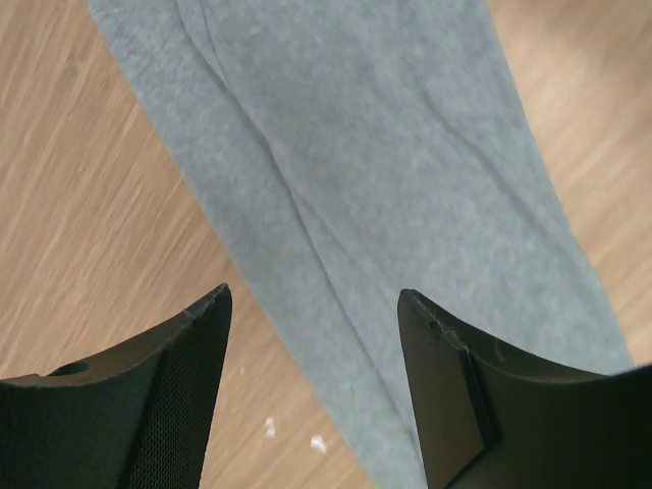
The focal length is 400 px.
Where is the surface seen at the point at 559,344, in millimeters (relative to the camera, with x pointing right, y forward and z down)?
(168, 285, 71)

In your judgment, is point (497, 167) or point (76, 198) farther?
point (76, 198)

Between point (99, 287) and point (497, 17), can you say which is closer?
point (497, 17)

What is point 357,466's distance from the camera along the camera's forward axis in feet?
1.083

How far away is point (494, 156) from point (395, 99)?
74mm

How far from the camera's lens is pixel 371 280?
0.943ft

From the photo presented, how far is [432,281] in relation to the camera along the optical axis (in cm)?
28.3

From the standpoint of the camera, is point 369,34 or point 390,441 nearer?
point 369,34

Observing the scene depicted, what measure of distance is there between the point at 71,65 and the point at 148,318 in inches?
7.45

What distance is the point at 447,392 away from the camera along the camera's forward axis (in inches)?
3.72

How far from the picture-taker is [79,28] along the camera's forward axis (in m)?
0.264

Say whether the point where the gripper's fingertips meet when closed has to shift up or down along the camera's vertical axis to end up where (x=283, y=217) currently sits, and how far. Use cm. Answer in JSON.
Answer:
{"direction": "up", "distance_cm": 3.9}

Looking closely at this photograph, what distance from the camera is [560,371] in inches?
2.89

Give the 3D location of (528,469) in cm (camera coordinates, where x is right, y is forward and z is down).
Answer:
(3.3, 6.4, 3.6)

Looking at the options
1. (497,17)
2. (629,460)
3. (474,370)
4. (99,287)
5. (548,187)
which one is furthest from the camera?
(99,287)

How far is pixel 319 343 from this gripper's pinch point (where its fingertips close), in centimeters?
16.5

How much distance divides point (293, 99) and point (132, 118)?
0.115m

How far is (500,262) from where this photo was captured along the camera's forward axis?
0.275 meters

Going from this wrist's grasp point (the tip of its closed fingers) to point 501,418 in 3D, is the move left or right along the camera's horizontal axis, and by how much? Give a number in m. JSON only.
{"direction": "right", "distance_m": 0.033}

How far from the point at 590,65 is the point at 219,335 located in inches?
10.30

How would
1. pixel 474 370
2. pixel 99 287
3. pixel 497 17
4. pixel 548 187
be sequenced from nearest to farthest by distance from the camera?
1. pixel 474 370
2. pixel 497 17
3. pixel 548 187
4. pixel 99 287

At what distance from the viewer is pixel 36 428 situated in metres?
0.050

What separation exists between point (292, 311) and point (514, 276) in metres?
0.160

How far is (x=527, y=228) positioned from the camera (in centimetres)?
26.7

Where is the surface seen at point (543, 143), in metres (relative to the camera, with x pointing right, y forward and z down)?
(0.138, 0.252, -0.066)

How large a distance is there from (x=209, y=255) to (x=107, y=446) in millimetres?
242

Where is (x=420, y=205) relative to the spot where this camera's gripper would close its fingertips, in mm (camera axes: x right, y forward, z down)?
(66, 121, -46)
